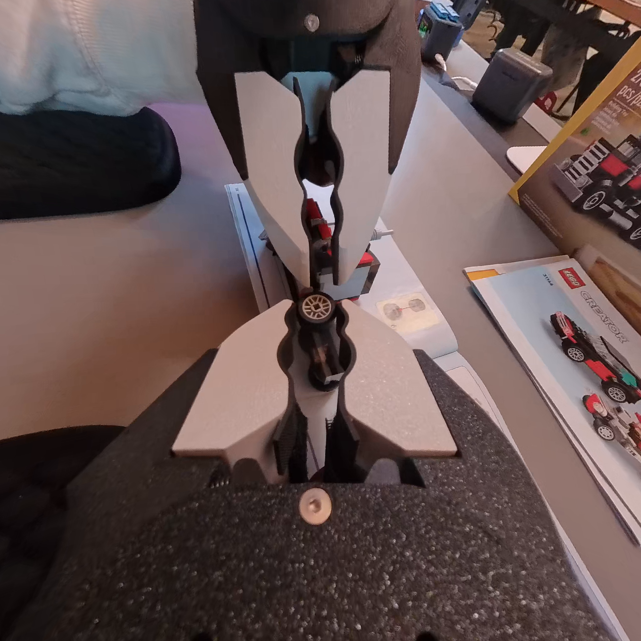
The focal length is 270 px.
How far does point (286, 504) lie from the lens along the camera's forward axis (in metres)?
0.05

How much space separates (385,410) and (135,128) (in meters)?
0.29

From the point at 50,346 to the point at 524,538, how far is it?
0.21 m

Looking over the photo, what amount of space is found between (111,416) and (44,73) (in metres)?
0.22

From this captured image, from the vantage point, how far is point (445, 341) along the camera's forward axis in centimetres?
19.4

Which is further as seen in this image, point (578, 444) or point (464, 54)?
point (464, 54)

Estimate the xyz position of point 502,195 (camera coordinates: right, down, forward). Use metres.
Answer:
(0.204, -0.140, 0.302)

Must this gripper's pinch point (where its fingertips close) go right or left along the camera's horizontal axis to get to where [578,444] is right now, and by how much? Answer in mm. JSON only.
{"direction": "right", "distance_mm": 167}

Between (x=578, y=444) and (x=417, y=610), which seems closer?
(x=417, y=610)

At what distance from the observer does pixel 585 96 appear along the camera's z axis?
4.441 feet

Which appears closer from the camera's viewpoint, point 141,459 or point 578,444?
point 141,459

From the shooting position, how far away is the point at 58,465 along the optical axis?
111 mm

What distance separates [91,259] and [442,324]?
24.9cm

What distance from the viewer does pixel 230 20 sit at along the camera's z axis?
0.350ft

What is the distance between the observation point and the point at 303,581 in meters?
0.04

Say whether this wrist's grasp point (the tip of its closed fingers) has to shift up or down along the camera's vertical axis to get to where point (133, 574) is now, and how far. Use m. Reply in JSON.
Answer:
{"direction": "down", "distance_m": 0.048}

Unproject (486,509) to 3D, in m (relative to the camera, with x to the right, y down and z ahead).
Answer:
(0.033, 0.038, 0.054)

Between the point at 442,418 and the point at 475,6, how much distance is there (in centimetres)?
65.5

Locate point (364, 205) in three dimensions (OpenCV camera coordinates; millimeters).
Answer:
(20, -54, 125)

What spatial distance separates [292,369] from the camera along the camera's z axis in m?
0.17

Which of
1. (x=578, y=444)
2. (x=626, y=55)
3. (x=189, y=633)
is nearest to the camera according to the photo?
(x=189, y=633)

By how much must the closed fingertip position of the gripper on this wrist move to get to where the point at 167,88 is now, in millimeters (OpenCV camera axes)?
(-102, -150, 38)

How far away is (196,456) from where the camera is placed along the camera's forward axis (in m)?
0.06

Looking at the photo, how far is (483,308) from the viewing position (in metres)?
0.22

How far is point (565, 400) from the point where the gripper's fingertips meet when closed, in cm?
18.7

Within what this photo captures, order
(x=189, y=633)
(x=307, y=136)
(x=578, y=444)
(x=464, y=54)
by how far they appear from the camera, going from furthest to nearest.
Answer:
(x=464, y=54)
(x=578, y=444)
(x=307, y=136)
(x=189, y=633)

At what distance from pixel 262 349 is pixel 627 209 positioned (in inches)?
12.36
